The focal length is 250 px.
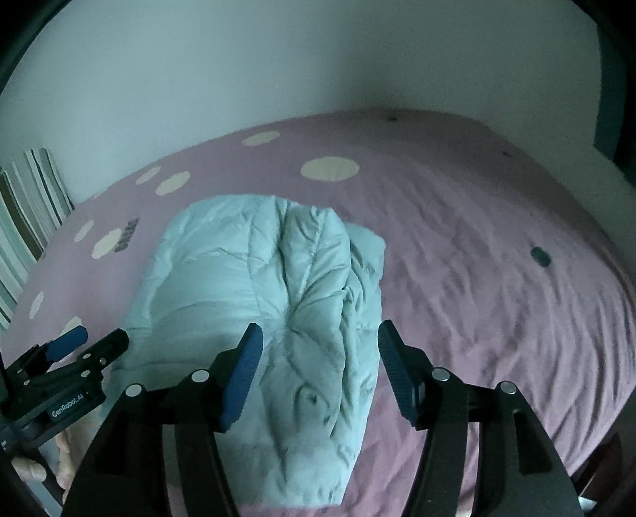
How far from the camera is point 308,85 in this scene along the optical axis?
0.622 metres

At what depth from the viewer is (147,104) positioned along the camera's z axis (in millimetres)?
554

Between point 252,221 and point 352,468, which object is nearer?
point 352,468

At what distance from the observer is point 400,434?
14.5 cm

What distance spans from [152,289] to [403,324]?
264 millimetres

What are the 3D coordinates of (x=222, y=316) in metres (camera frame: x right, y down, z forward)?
(-0.079, 0.047, 0.186)

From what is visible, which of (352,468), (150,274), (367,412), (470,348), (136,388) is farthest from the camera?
(150,274)

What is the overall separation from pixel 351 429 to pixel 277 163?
0.481m

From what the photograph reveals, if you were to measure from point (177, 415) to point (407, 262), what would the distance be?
25.9cm

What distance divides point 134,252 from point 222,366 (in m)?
0.419

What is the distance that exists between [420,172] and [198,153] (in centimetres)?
62.5

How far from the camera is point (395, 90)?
0.640 m

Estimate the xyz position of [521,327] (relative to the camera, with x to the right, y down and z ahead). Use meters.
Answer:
(0.208, 0.069, 0.179)

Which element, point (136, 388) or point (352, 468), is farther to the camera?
point (352, 468)

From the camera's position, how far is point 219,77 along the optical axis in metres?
0.557

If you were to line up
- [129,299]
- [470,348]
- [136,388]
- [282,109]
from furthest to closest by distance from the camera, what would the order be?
[282,109]
[129,299]
[470,348]
[136,388]

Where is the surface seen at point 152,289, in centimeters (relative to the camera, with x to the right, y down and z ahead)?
(-18.1, 3.3, 22.1)

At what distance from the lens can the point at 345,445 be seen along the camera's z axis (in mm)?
116

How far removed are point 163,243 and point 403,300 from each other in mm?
287

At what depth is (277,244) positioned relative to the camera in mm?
254

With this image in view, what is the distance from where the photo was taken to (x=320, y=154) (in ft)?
1.587

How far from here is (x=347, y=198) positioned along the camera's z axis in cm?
36.2

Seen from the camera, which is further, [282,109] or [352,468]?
[282,109]
